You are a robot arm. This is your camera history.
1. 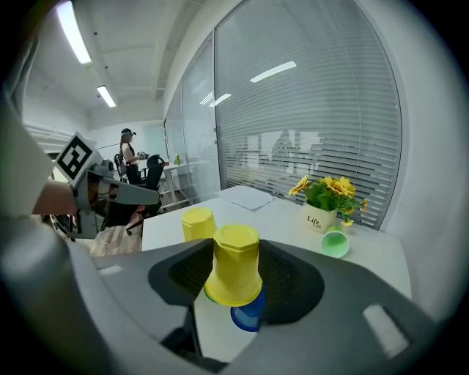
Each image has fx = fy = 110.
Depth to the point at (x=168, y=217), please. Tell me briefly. Approximately 0.406 meters.
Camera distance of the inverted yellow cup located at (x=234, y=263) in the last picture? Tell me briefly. 0.089 meters or so.
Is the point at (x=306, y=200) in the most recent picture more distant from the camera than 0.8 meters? No.
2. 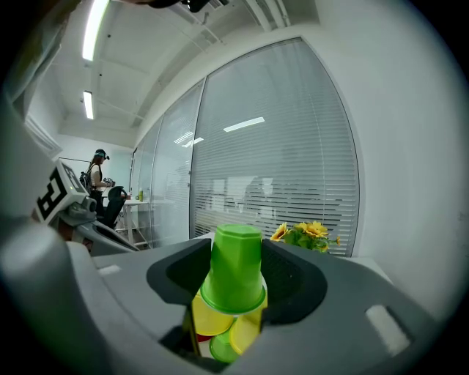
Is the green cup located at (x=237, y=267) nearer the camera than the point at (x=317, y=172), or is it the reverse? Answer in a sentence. That's the green cup located at (x=237, y=267).
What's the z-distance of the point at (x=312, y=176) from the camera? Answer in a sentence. The depth is 0.451 meters.
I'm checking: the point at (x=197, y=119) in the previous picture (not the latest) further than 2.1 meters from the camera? No.
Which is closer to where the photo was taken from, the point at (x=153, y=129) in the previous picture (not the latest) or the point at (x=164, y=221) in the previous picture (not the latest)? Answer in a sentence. That's the point at (x=164, y=221) in the previous picture (not the latest).
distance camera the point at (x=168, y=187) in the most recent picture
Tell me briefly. Roughly 1.115 meters from the viewpoint.
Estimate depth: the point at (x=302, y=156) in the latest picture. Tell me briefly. Approximately 0.480 meters.
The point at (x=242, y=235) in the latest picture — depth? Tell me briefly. Roughly 0.094 meters.
